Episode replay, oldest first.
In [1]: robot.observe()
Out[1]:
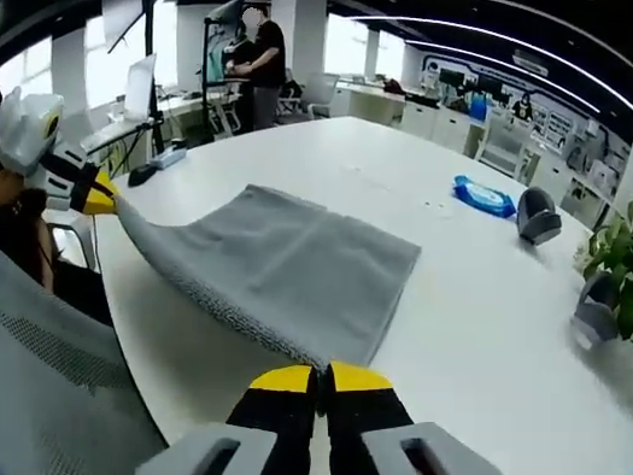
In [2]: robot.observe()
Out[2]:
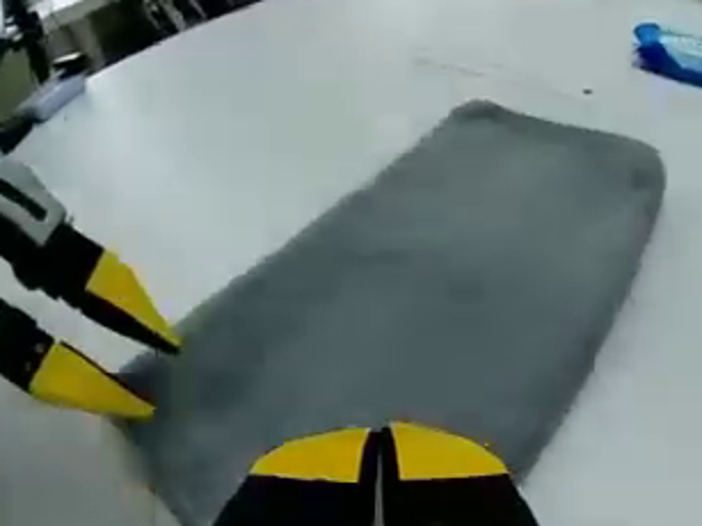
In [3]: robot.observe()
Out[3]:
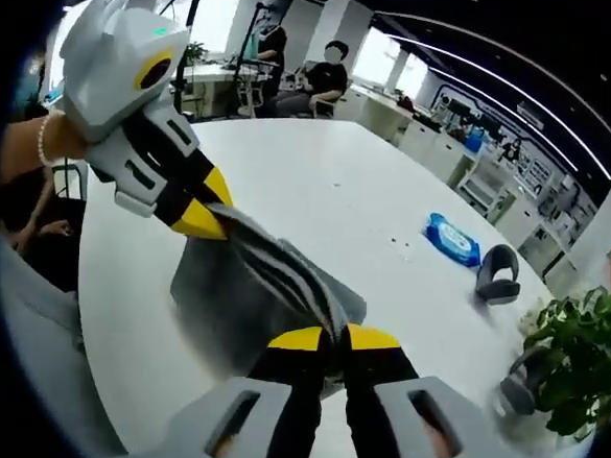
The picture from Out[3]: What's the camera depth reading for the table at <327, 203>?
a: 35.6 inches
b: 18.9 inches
b

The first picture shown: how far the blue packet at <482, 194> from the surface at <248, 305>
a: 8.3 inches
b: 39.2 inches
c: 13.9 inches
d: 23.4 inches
d

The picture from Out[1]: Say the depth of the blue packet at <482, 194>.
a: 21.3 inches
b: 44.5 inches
a

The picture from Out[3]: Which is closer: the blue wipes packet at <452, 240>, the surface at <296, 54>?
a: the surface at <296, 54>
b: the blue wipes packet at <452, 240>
b

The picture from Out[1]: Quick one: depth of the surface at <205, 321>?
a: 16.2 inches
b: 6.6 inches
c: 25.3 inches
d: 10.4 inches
d

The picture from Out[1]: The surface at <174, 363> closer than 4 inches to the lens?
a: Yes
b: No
b

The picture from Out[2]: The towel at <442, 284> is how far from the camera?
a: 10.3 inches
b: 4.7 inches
a

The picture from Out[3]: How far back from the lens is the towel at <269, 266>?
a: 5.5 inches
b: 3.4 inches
a

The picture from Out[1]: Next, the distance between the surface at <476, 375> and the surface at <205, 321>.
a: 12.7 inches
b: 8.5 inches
a

